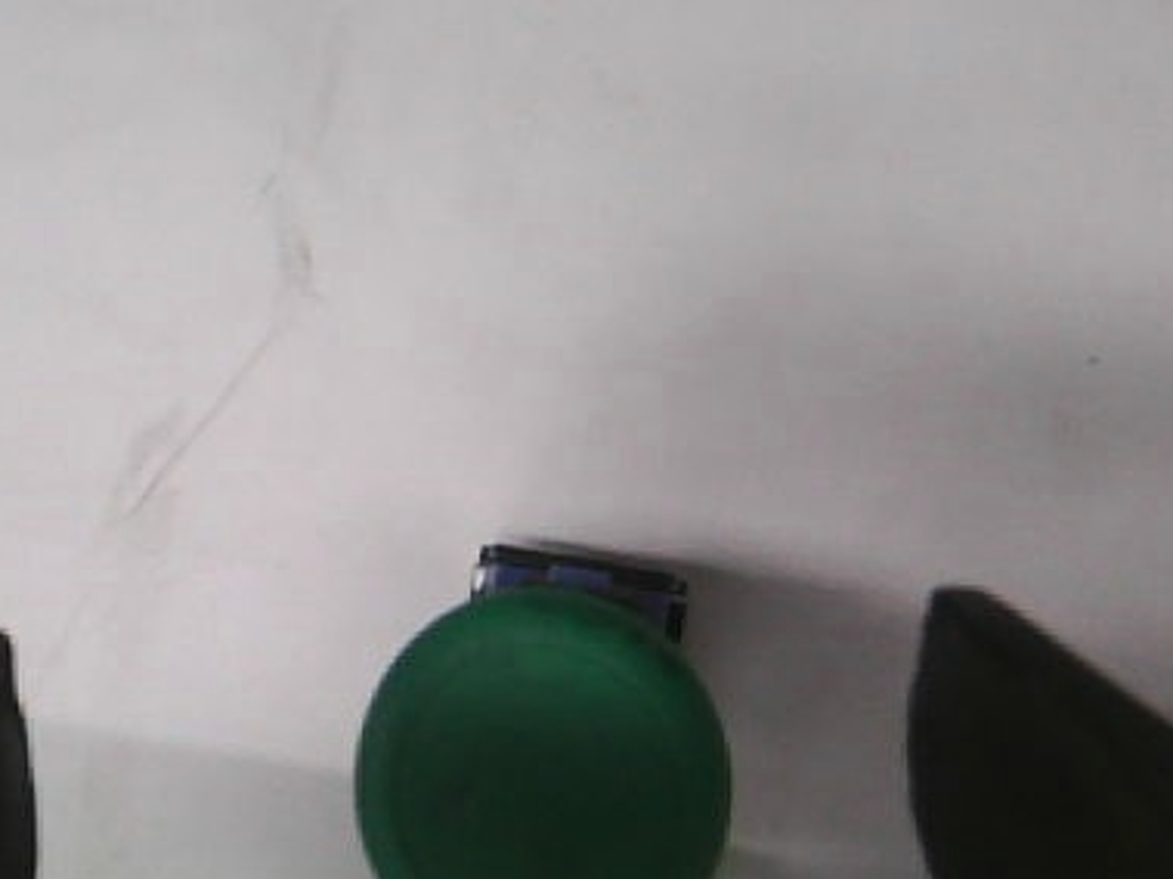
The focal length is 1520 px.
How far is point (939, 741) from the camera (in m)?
0.108
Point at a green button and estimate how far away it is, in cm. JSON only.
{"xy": [543, 772], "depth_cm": 15.5}
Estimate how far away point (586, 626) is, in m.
0.157
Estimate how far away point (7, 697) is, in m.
0.106
